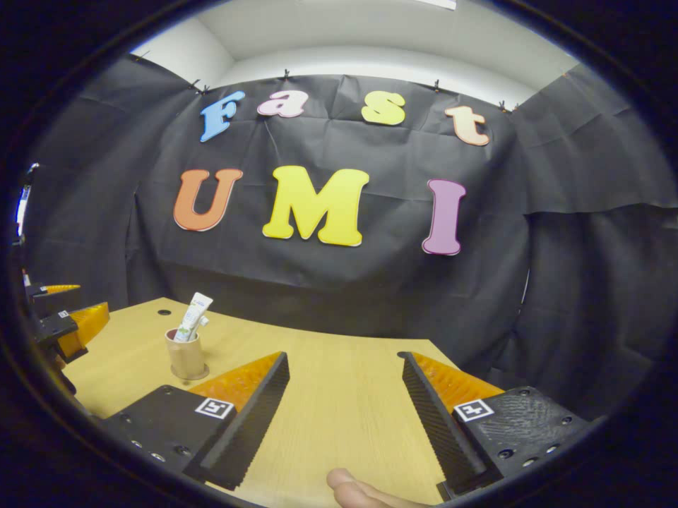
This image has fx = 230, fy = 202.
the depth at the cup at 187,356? 0.316 meters.
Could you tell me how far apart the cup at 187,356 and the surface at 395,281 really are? 0.627 meters.
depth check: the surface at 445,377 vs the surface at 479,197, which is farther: The surface at 479,197.
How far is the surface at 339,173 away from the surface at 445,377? 0.787 meters.
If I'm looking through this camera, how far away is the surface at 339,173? 0.769 meters.
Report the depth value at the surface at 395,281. 0.707 meters.
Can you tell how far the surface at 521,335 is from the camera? 0.570 meters.
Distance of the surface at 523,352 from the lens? 0.523 meters.
